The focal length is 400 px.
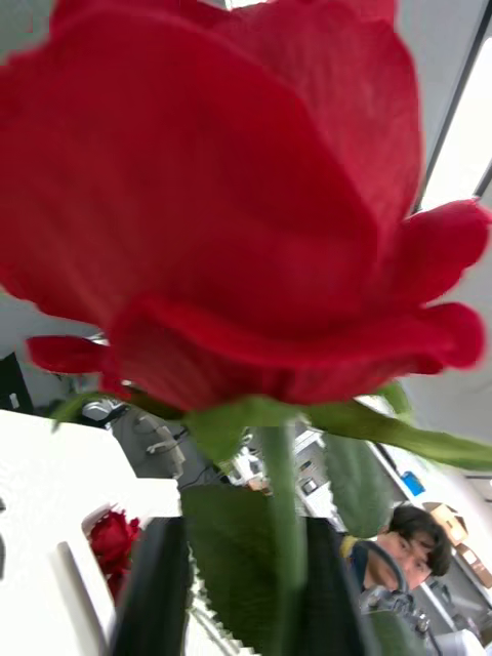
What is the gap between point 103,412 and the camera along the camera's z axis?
2.237m

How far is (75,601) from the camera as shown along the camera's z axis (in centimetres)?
54.4

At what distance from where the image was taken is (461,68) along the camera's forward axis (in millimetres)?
1972

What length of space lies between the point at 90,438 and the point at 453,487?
4744 millimetres

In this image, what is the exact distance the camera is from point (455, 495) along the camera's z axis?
4.426m

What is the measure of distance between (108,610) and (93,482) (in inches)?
11.45

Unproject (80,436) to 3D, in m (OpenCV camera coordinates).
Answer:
(-0.353, 0.234, 0.865)

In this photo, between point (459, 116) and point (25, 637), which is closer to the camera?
point (25, 637)

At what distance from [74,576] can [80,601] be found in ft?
0.112

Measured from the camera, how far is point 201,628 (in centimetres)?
72.4

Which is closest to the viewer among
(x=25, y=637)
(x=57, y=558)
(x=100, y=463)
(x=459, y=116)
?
(x=25, y=637)

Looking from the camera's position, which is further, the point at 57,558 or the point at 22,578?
the point at 57,558

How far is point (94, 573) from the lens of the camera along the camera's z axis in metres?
0.555

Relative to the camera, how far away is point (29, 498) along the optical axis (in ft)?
1.940

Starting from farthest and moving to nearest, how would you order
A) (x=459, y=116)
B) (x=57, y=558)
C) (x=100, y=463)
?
(x=459, y=116) > (x=100, y=463) > (x=57, y=558)

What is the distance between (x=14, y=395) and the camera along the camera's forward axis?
6.641ft

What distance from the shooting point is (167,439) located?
3953 millimetres

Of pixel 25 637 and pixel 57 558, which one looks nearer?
pixel 25 637

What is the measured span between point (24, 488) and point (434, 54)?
2.535m

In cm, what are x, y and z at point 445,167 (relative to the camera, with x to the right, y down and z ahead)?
(125.0, -99.9, 247.2)

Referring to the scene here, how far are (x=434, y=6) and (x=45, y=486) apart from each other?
248.0 cm

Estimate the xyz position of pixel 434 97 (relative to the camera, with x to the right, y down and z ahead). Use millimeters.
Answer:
(1051, -1276, 2197)

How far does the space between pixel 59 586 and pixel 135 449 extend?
2.989 metres
